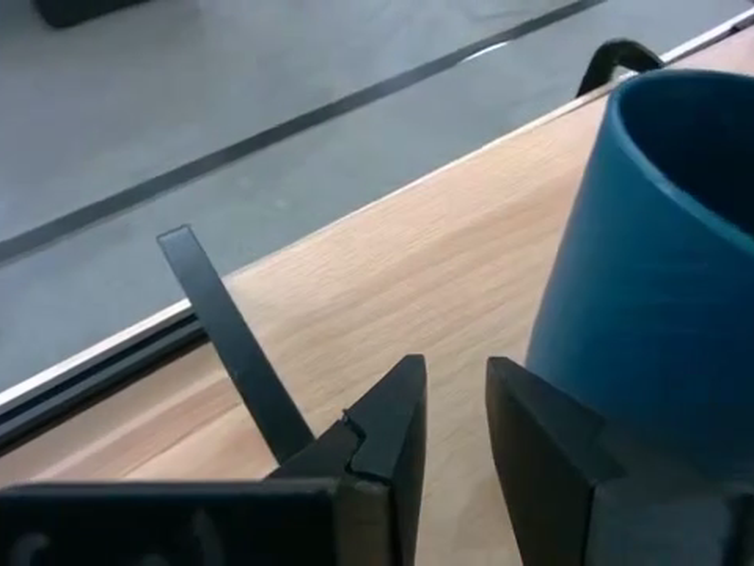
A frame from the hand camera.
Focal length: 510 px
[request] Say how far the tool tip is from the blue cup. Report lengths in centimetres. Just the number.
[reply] 5.5
